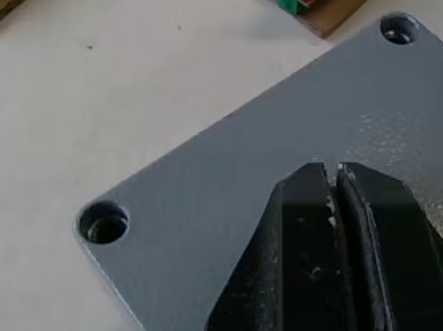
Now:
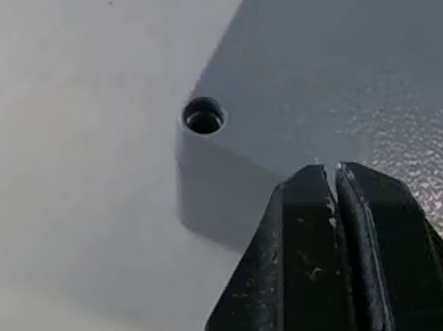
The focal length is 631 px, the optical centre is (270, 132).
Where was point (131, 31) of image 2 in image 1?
[38, 258]
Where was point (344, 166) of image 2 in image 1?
on the gripper
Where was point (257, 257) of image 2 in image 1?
on the gripper
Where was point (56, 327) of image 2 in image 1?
out of view
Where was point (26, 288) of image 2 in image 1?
out of view
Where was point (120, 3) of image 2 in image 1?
[17, 225]
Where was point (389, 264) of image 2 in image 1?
on the gripper
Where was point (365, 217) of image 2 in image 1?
on the gripper
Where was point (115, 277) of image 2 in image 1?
out of view
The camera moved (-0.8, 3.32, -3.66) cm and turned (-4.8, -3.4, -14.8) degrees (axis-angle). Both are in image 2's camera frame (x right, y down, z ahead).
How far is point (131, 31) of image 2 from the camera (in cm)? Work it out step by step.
Same point in image 1: (38, 258)
Lens distortion: small
With the camera's turn undone = (38, 258) rotated by (4.8, 3.4, 14.8) degrees = (64, 146)
Parallax in y = 146 − 31 = 115 px
Pixels from centre = 146 − 132 = 14 px
Depth = (focal length × move down − pixels from centre × move ahead) / parallax = (631 × 3.32 − 14 × (-3.66)) / 115 = (2094.92 − (-51.24)) / 115 = 2146.16 / 115 = 18.7 cm
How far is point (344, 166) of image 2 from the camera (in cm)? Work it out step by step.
Same point in image 1: it moves with the camera, so can't triangulate
Depth ≈ 9.7 cm
